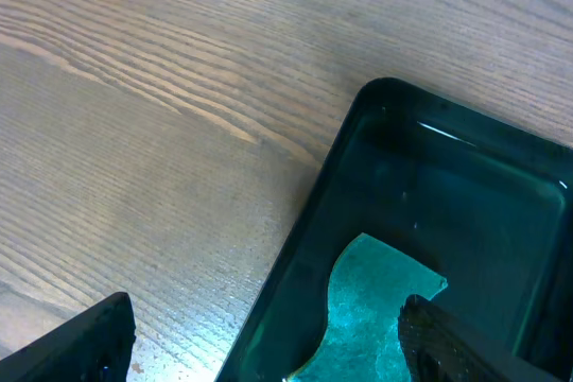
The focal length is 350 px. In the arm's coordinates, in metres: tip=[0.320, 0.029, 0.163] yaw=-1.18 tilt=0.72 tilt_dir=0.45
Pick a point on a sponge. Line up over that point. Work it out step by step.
Sponge: at (370, 308)
Going straight down, the gripper lands at: (276, 295)
Error right in the picture ≈ 0.063 m
Error up in the picture ≈ -0.007 m
Picture right, in the arm's axes = (cos(yaw), sin(yaw)) = (cos(-1.18), sin(-1.18)) = (0.381, -0.925)
Picture up, in the arm's axes = (-sin(yaw), cos(yaw)) = (0.925, 0.381)
Move = error right × picture right + error up × picture up = 0.063 × (0.381, -0.925) + (-0.007) × (0.925, 0.381) = (0.018, -0.061) m
New position = tip + move = (0.320, 0.029) + (0.018, -0.061) = (0.338, -0.032) m
Distance to move = √(0.018² + (-0.061)²) = 0.064 m
Lined up before the move (within 0.02 m)? 0.064 ≥ 0.02, so no
